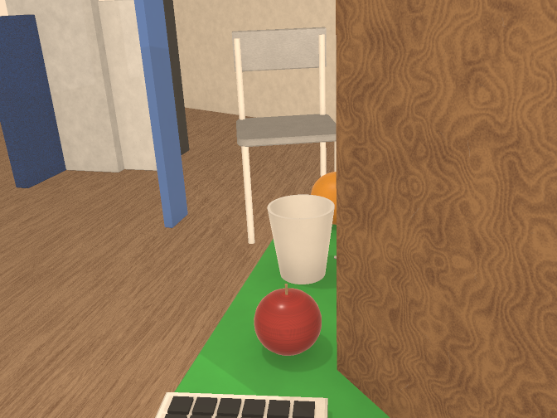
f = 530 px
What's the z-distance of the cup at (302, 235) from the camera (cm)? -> 56.6
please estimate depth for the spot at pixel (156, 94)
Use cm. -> 223.5
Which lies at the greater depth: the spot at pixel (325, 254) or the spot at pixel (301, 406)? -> spot at pixel (325, 254)
